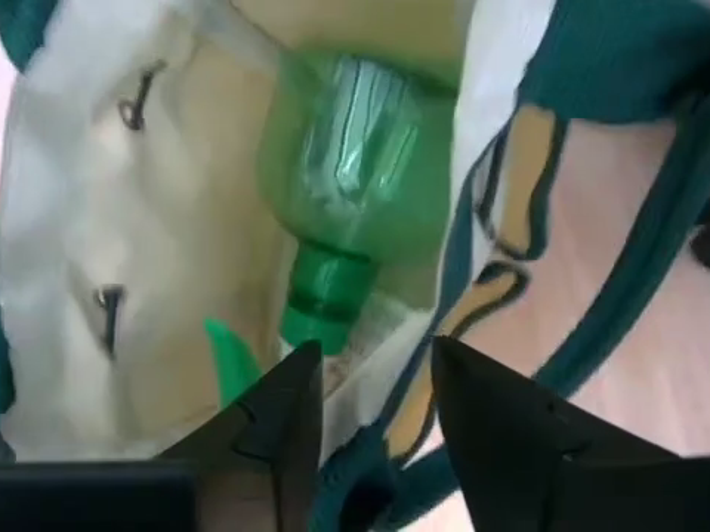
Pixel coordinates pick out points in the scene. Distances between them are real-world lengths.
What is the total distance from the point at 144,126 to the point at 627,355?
20.3 centimetres

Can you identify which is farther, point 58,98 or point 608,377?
point 608,377

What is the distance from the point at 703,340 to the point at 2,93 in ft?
1.403

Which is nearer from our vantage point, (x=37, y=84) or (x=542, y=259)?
(x=37, y=84)

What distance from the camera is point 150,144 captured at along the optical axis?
129 millimetres

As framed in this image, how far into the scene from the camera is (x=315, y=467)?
0.294ft

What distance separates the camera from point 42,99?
11.0 centimetres

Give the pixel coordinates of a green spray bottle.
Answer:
(346, 164)

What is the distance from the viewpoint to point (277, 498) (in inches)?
2.37

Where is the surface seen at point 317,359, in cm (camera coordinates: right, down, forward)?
(-0.7, 1.8, 9.2)

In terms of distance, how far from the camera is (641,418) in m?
0.204

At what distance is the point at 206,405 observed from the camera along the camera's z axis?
0.504 ft

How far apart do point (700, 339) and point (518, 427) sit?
17.5 cm

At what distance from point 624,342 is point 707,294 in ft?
0.116

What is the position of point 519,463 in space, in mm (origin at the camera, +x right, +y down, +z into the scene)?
(23, 27, 67)

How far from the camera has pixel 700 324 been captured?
0.650 ft

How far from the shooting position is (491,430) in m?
0.076

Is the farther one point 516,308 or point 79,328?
point 516,308
